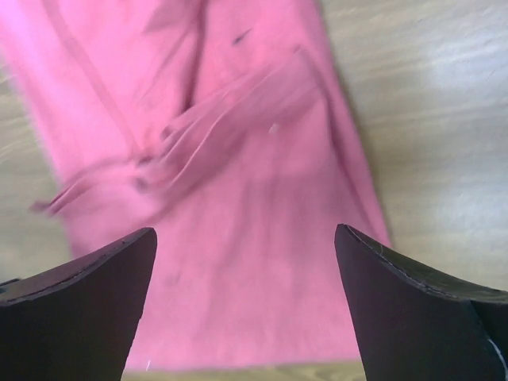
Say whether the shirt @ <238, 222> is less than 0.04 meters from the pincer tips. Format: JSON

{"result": false}

